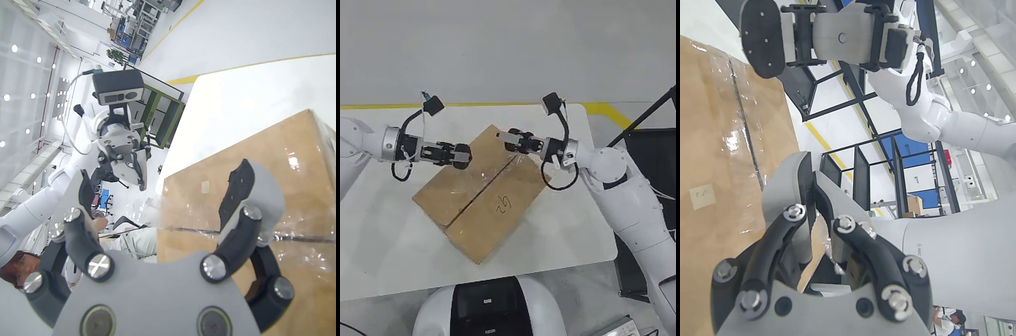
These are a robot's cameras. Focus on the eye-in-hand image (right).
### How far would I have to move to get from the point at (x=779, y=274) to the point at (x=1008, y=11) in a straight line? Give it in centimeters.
approx 566.6 centimeters

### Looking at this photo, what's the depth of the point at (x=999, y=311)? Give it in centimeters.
The depth is 34.8 centimeters.

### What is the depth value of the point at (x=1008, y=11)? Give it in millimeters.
Around 3684 millimeters.

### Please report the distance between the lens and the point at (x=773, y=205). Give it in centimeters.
Around 9.6 centimeters.

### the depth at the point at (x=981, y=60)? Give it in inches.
Looks like 170.3 inches.

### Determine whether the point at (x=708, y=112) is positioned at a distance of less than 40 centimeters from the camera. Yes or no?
yes

